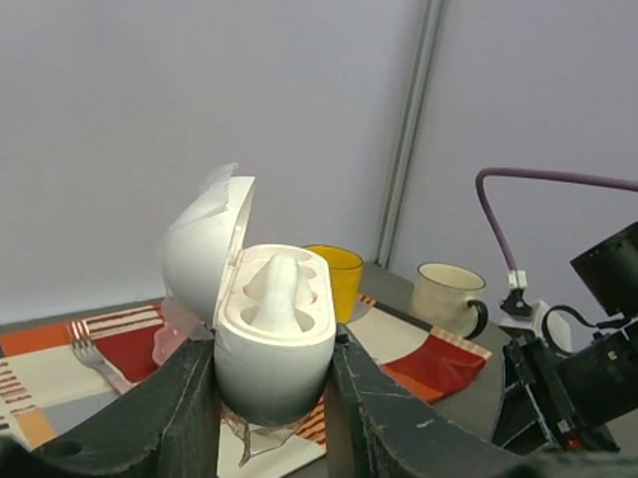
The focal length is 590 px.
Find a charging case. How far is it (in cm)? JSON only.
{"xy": [263, 297], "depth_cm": 11.9}
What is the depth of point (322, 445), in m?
0.529
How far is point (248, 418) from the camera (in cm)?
12.0
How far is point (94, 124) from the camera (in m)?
0.697
